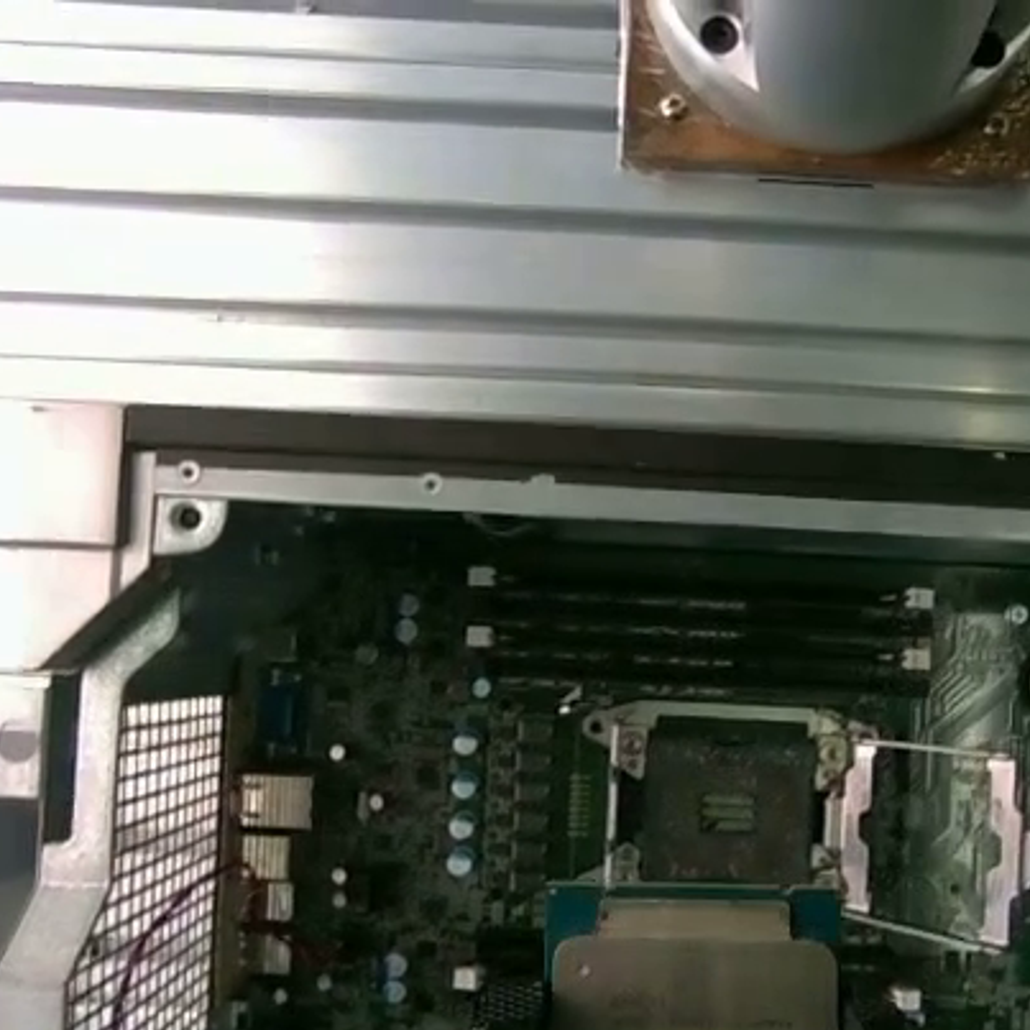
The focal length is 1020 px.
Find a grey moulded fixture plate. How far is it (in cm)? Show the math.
Location: (860, 75)
Edges: (681, 76), (1008, 76)
Size in pixels = 1008 − 681 = 327 px
Actual size ≈ 11.5 cm
Depth = focal length × actual size ÷ size in pixels = 1020 × 11.5 ÷ 327 = 35.9 cm
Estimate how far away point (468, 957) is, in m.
0.349
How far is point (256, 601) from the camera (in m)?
0.279
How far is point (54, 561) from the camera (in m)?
0.207
